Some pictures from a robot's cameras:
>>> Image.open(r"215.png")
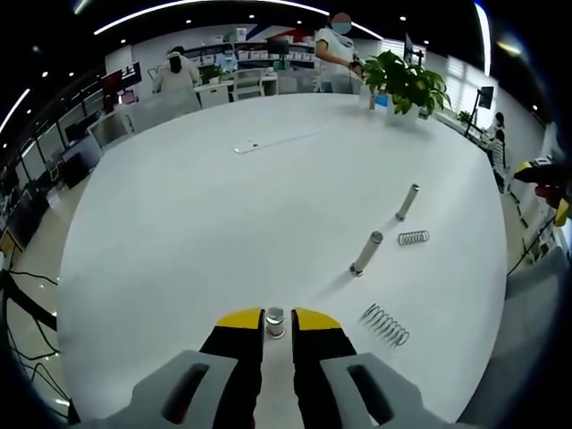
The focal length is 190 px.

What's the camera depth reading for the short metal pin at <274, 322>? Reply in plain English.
It's about 10.3 centimetres away.
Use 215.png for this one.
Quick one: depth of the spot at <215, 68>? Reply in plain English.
I'd estimate 231.4 centimetres.
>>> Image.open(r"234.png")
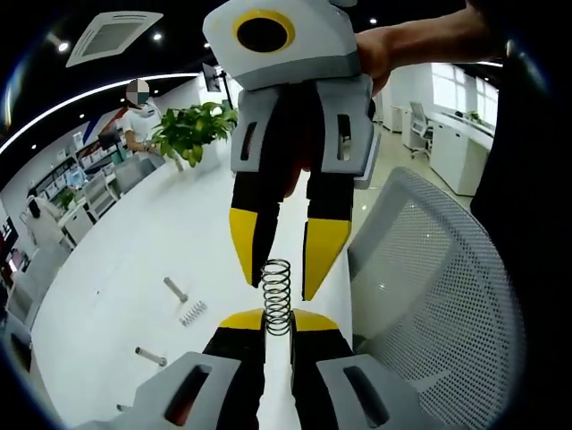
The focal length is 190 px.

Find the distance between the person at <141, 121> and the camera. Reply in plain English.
Its depth is about 102.0 centimetres.
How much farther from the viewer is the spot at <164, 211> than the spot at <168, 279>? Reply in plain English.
About 31.3 centimetres further away.
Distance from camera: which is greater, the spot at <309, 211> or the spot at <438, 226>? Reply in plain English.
The spot at <438, 226> is farther.
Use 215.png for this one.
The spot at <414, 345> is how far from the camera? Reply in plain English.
About 12.3 centimetres.
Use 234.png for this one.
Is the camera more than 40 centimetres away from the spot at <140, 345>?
No.
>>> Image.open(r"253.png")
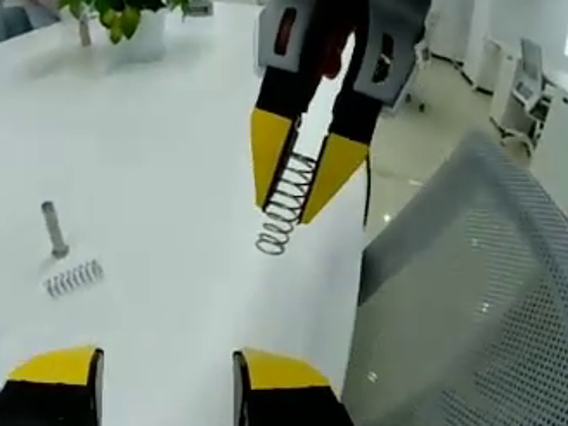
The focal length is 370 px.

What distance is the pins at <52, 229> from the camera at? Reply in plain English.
The camera is 27.2 centimetres from the pins at <52, 229>.
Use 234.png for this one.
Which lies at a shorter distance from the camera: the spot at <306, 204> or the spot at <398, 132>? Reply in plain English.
That would be the spot at <306, 204>.
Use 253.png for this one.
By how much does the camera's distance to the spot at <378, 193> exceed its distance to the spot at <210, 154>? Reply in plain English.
About 153.6 centimetres further away.
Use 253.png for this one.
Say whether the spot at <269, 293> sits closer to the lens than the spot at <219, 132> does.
Yes.
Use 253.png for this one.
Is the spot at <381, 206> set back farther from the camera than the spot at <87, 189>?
Yes.
